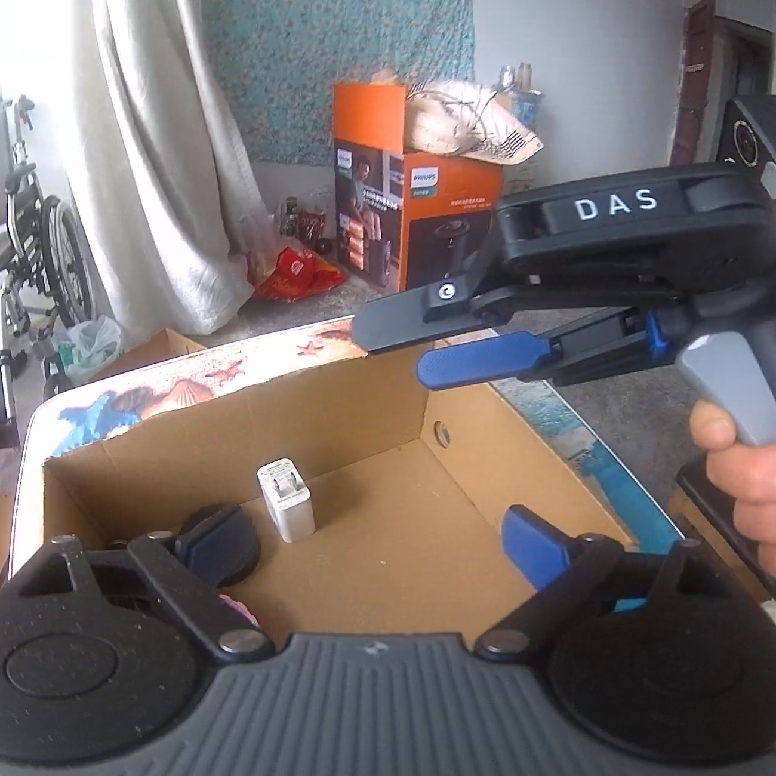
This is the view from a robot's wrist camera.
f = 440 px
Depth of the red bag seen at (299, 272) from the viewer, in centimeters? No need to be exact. 144
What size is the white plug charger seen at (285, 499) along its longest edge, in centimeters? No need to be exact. 6
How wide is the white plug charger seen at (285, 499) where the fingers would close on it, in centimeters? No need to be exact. 3
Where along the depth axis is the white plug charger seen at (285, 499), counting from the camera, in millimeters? 302
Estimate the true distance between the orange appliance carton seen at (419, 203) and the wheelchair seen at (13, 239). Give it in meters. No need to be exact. 1.20
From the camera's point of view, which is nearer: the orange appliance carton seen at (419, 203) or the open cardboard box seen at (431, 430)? open cardboard box
